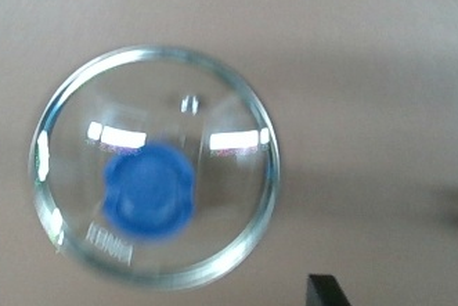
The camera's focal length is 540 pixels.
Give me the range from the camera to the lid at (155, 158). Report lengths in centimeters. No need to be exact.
about 32 centimeters

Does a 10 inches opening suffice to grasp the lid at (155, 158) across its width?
yes

